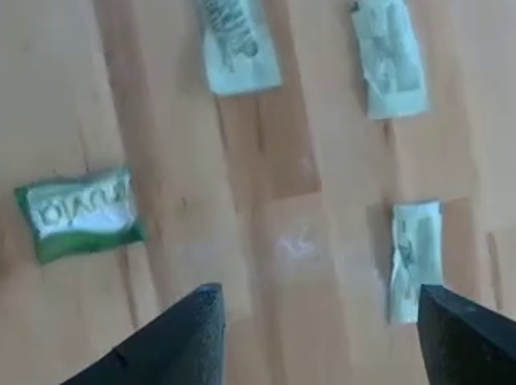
From the camera's view, the space between the pale green-and-white packet at 389,45 and the green packet at 79,212 lies on which side of the green packet at 79,212, left or right?
right
Cutting away the image from the bottom up, is the pale green-and-white packet at 389,45 gone before the green packet at 79,212?
no
To crop this photo so the pale green-and-white packet at 389,45 is cut out but the green packet at 79,212 stays in, which side should be trimmed: right or left?
right
A curtain is lowered over the photo from its top edge. Which of the pale green-and-white packet at 389,45 or the green packet at 79,212 gets covered first?
the pale green-and-white packet
